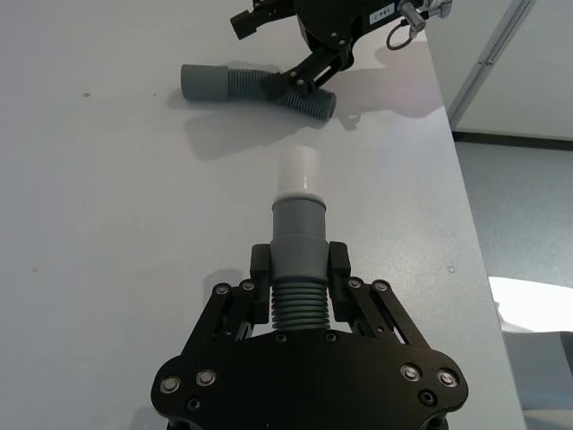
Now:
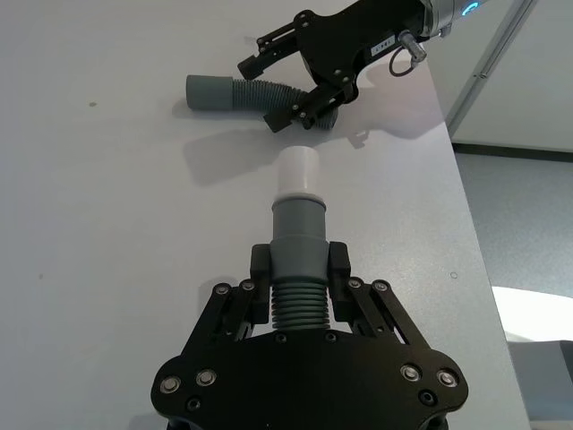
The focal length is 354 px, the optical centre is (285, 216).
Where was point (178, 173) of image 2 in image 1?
[172, 165]
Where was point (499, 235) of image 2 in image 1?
[501, 225]
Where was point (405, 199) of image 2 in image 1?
[403, 191]
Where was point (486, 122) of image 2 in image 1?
[491, 110]
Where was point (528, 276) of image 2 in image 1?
[530, 266]
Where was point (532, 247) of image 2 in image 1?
[534, 237]
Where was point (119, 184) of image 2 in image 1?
[112, 178]
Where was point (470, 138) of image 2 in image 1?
[473, 126]
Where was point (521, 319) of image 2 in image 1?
[522, 310]
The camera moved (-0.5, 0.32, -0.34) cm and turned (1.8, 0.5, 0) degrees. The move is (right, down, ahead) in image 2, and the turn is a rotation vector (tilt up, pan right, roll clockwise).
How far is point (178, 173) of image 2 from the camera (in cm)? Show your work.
Match in image 1: (172, 165)
Lens distortion: small
Corrected for the turn = (172, 165) rotated by (-1.8, -0.5, 0) degrees = (169, 176)
Parallax in x = 169 - 178 = -9 px, too small to triangulate
Depth: about 25.5 cm
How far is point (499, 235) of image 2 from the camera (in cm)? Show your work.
Match in image 1: (501, 225)
Lens distortion: small
Corrected for the turn = (501, 225) rotated by (-1.8, -0.5, 0) degrees = (497, 236)
Parallax in x = 497 - 499 = -2 px, too small to triangulate
Depth: about 108.5 cm
